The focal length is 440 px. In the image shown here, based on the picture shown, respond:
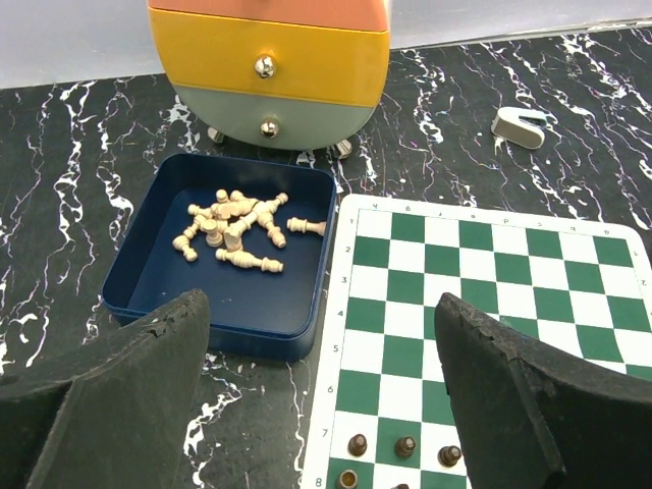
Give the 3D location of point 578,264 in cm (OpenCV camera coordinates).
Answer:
(26.6, 2.1, 46.0)

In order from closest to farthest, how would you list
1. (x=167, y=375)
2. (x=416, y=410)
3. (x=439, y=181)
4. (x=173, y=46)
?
(x=167, y=375) < (x=416, y=410) < (x=173, y=46) < (x=439, y=181)

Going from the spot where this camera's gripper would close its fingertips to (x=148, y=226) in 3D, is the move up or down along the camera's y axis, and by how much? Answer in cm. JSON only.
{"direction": "up", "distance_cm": 3.7}

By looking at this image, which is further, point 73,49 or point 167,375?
point 73,49

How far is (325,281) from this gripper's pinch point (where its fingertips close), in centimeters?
29.4

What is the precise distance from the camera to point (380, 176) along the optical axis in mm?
524

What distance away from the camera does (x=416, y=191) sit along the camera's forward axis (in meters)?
0.513

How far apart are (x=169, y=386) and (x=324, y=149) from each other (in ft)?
1.517

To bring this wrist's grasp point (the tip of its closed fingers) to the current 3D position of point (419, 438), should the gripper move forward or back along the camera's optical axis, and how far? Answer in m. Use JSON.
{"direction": "forward", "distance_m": 0.214}

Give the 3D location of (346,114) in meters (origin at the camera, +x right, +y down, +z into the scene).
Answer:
(0.022, -0.135, 0.460)

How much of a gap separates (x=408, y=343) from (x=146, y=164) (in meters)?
0.366

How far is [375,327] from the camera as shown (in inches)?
16.39

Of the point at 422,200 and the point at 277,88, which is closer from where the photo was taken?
the point at 277,88

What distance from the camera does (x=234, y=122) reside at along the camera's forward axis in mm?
491

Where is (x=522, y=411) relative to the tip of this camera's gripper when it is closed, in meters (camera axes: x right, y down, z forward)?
(0.039, 0.012, -0.067)

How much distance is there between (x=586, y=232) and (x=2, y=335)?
603 millimetres

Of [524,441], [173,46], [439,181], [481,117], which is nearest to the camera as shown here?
[524,441]

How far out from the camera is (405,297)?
1.426 ft

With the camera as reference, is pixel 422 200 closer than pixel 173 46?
No

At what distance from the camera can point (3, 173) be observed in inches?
20.21

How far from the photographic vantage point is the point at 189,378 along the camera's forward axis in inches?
5.06

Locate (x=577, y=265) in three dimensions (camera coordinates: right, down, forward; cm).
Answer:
(26.4, 2.2, 45.9)

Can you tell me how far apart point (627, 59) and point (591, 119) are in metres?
0.171

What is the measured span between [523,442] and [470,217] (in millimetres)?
433

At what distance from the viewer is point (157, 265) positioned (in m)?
0.447

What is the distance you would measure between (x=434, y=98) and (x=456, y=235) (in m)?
0.232

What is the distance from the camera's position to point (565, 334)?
0.416 metres
